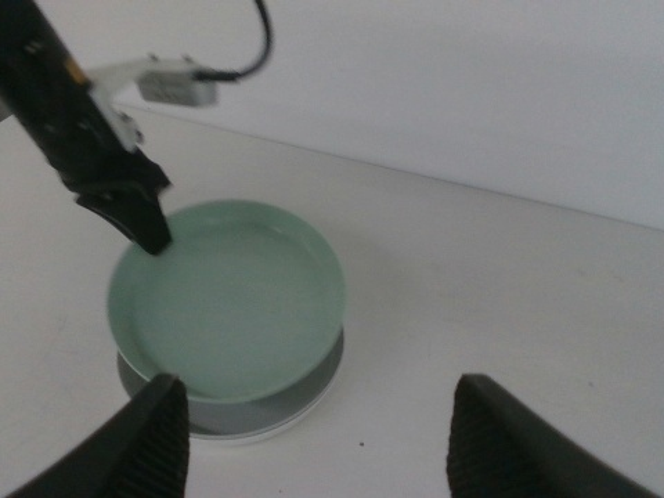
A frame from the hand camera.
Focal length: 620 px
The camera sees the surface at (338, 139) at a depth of 0.74 metres.
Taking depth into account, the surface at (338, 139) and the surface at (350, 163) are 0.04 metres apart.
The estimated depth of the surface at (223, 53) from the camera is 0.73 metres.
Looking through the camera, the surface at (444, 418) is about 0.48 metres away.
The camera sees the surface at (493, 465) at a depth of 0.10 metres.
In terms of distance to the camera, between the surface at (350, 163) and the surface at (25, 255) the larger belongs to the surface at (350, 163).
